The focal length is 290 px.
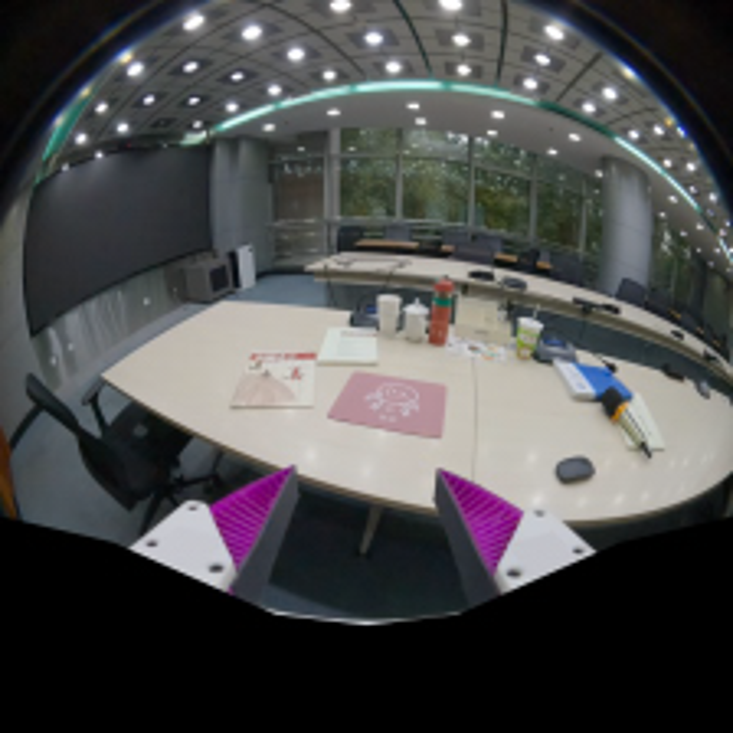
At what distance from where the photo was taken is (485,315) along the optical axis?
103.3 centimetres

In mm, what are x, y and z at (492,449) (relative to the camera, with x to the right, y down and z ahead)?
(266, 179, 548)

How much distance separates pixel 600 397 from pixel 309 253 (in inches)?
221.65

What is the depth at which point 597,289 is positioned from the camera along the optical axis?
3396 mm

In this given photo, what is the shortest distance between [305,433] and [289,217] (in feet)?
18.590

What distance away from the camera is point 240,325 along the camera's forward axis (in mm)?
1133

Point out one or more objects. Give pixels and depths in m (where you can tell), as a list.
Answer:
- dark mouse (574, 469): 0.449 m
- white box (351, 341): 0.964 m
- black chair (109, 466)
- light table (328, 443): 0.574 m
- pink mouse mat (387, 404): 0.689 m
- red bottle (443, 315): 0.926 m

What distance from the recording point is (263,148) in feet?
13.386

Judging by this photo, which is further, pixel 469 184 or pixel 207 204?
pixel 469 184

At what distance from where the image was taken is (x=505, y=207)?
4.397m

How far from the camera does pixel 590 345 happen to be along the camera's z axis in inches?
76.45

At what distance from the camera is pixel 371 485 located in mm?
482

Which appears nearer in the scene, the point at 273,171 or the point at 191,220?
the point at 191,220

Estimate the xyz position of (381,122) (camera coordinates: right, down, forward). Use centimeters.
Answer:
(24.2, -413.3, 351.6)

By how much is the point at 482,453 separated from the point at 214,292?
4460mm

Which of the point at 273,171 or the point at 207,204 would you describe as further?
the point at 273,171

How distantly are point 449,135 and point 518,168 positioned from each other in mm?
1462

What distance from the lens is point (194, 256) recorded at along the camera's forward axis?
391.0 cm
